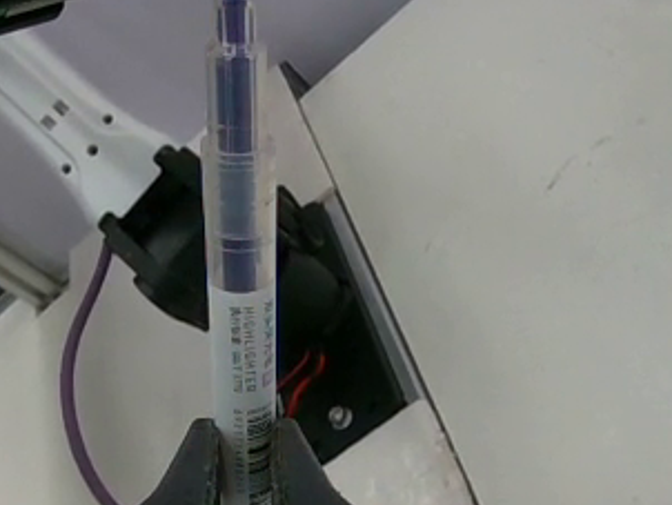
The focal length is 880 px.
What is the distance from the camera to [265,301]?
13.3 cm

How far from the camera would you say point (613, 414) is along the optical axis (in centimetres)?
40.0

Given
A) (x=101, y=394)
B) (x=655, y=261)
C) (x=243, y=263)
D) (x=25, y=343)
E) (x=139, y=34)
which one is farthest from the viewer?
(x=25, y=343)

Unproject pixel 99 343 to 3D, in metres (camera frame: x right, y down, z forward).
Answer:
(-0.197, 0.075, 0.709)

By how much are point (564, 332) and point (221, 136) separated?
0.349 metres

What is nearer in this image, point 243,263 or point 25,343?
point 243,263

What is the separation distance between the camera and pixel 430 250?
0.533 metres

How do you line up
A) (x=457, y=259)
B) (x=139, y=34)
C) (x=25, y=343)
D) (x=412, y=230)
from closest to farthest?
(x=457, y=259) < (x=412, y=230) < (x=139, y=34) < (x=25, y=343)

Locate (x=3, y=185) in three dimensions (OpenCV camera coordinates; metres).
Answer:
(-0.293, -0.059, 0.754)

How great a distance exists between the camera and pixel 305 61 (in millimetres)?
765

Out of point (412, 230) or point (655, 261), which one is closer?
point (655, 261)

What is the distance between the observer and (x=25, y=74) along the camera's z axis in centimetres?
45.0

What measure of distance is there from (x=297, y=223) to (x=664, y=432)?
0.268m

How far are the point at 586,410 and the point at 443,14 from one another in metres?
0.357

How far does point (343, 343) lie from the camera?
51.3cm

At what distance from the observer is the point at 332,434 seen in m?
0.481

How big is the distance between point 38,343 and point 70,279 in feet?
0.251

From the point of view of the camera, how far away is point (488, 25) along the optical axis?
2.044ft

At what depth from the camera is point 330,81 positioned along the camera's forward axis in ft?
2.351

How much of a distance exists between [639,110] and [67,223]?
51.2 centimetres

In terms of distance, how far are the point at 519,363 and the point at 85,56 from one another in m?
0.452

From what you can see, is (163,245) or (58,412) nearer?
(163,245)

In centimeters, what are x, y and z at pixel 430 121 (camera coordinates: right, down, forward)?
(6.2, -8.7, 60.4)
